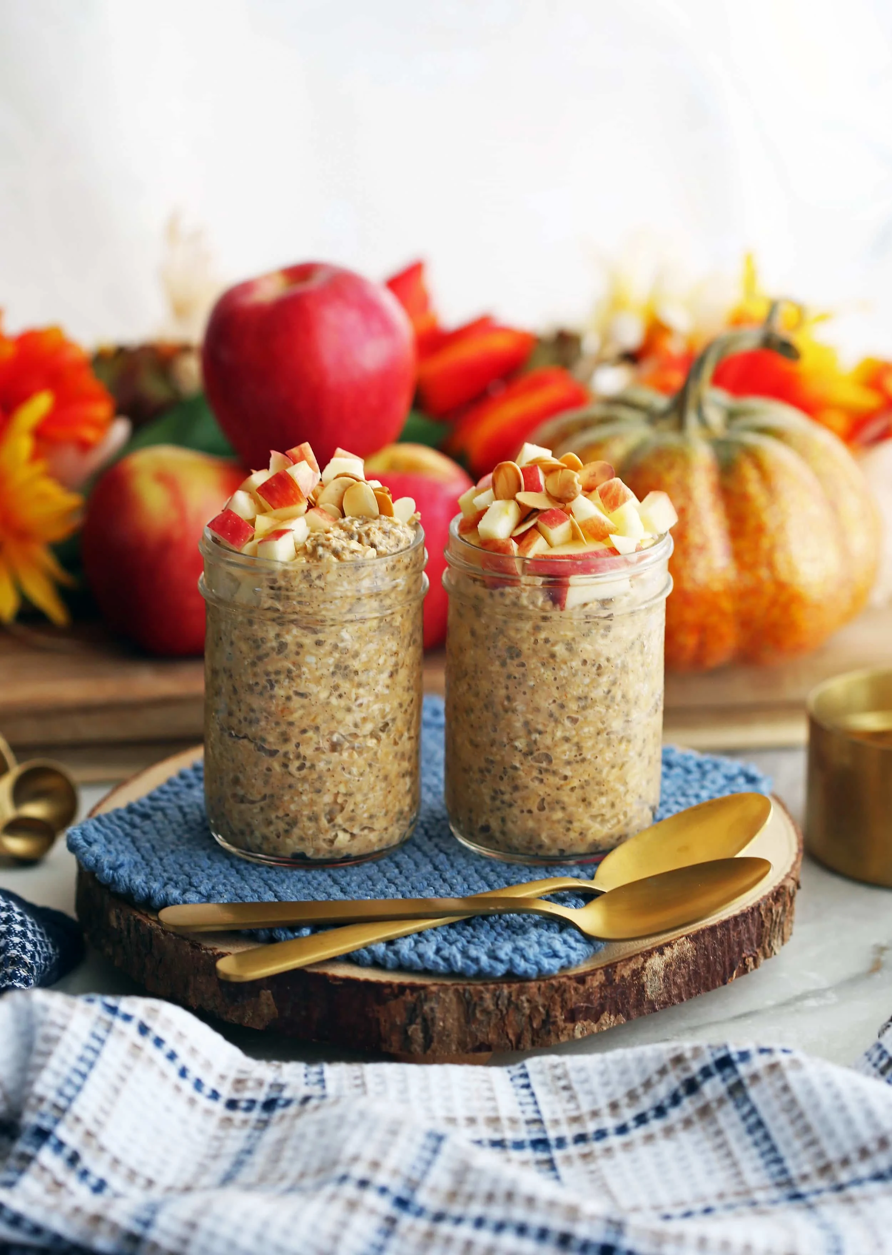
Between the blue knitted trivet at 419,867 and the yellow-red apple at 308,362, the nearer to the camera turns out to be the blue knitted trivet.
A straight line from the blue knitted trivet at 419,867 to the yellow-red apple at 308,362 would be 238 millimeters long.
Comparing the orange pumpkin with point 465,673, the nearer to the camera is point 465,673.
